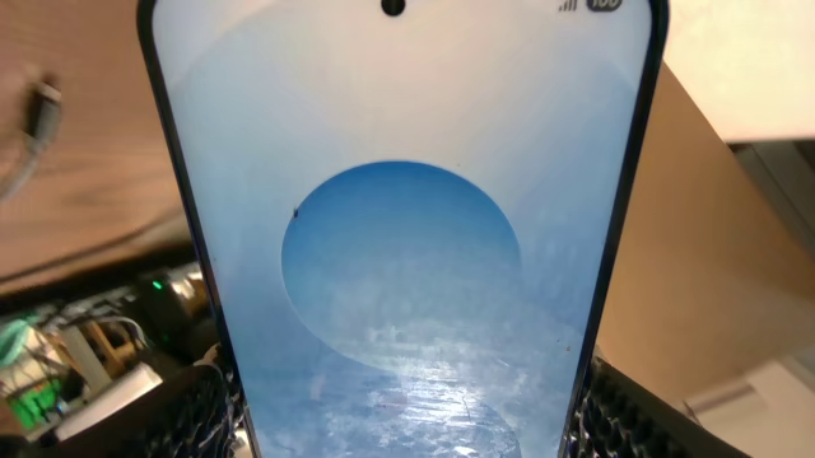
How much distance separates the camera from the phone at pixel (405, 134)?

approximately 7.0 cm

